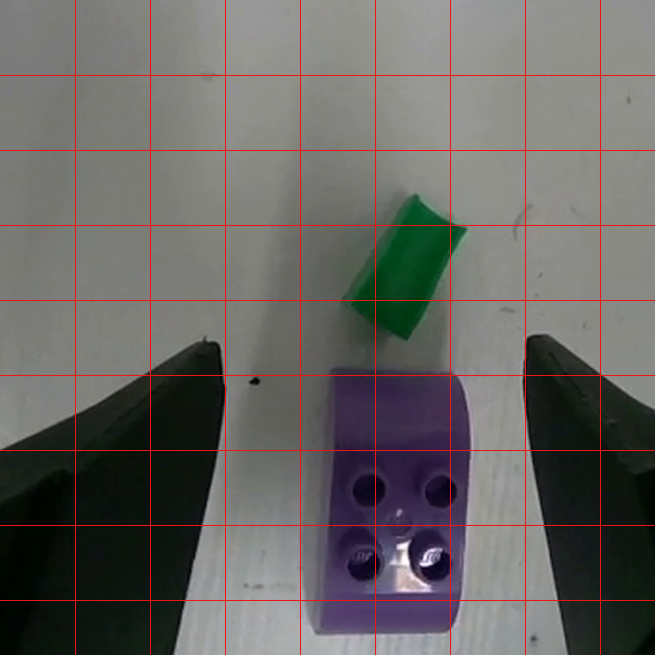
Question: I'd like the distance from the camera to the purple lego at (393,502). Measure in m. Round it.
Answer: 0.17 m.

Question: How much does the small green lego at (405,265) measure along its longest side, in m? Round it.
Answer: 0.03 m.

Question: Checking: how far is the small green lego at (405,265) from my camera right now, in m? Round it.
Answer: 0.18 m.

